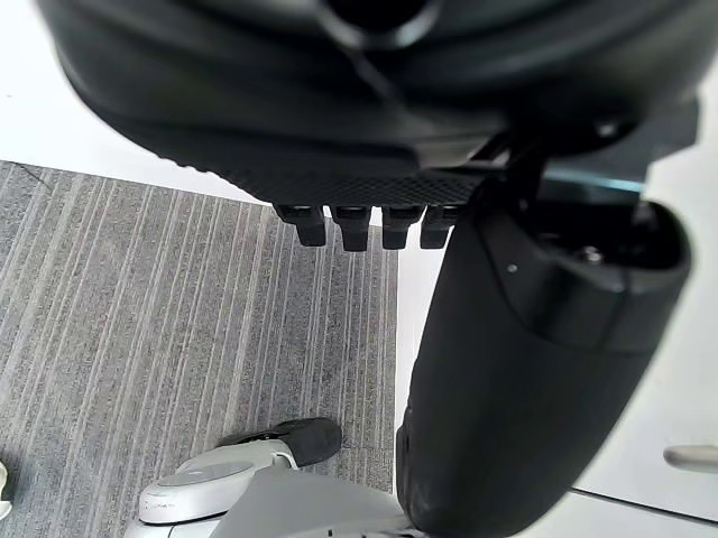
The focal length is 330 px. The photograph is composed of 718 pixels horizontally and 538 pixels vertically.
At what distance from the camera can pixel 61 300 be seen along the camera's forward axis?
0.544 meters

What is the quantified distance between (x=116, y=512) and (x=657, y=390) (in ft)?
2.201

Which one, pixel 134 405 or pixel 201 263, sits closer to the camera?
pixel 134 405

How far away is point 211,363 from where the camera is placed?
0.573m

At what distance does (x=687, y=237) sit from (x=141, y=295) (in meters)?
0.694

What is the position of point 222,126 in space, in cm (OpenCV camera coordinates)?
(-2.4, -2.5, 5.2)

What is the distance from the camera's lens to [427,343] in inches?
2.82

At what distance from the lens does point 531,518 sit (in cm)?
6.7

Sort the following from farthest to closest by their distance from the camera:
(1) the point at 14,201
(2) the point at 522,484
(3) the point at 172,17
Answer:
(1) the point at 14,201 > (2) the point at 522,484 > (3) the point at 172,17

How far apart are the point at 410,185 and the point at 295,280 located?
61.1 centimetres

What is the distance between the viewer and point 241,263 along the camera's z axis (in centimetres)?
64.0

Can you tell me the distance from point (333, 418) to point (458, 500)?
1.862 feet

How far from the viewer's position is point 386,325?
679mm

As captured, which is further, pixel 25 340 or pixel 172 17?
pixel 25 340

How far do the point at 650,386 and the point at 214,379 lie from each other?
578 mm

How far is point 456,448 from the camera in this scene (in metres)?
0.066

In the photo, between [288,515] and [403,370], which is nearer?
[288,515]

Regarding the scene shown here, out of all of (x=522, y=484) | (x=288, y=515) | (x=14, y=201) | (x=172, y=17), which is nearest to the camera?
(x=172, y=17)

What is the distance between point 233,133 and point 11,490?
727 millimetres

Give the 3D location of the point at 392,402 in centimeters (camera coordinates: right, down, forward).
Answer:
(3.3, 22.0, 63.3)

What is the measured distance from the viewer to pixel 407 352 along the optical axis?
0.600 metres

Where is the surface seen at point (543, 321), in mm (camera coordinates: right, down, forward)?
(24, 5, 48)

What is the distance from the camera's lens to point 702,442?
0.529 ft
